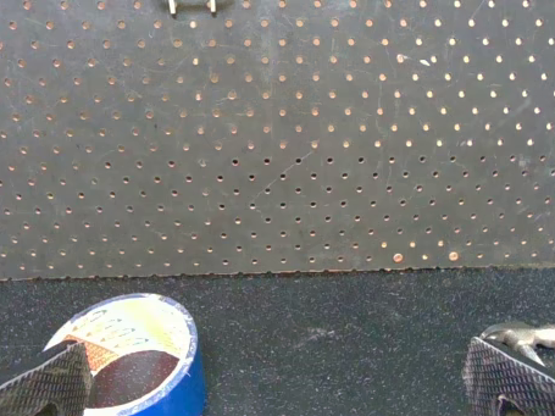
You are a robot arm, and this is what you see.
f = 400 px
Keeping the blue tape roll @ <162, 414> where it is, which way must the pegboard @ <317, 134> be moved to reach it, right or left?
=> left
Would 10cm of travel straight ahead put the fingertips short of the blue tape roll @ <162, 414>? Return a boolean.
=> false
The blue tape roll @ <162, 414> stays put; to reach it, must the pegboard @ <317, 134> move farther from the camera or closer to it?
=> closer
To put the blue tape roll @ <162, 414> at the pegboard @ <317, 134>, which way in the frame must it move? Answer with up or down.
=> up
